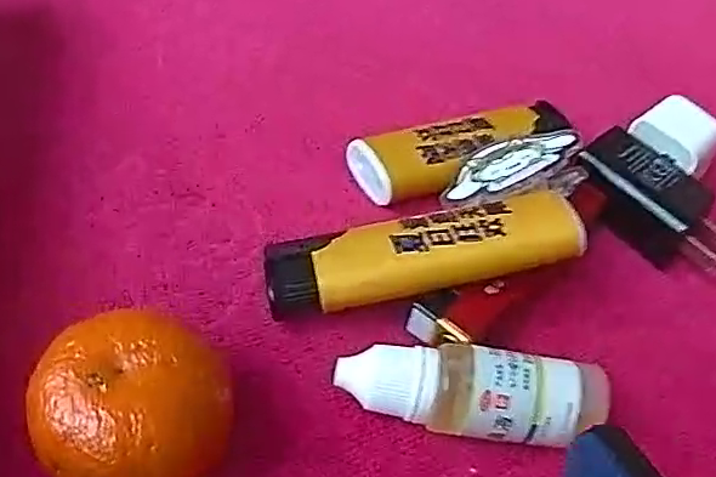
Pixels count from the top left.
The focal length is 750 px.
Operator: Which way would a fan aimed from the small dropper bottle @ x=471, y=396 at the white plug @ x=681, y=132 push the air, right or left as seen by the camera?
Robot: right
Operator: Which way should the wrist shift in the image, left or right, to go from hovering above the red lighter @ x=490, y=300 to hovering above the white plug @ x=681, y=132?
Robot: right
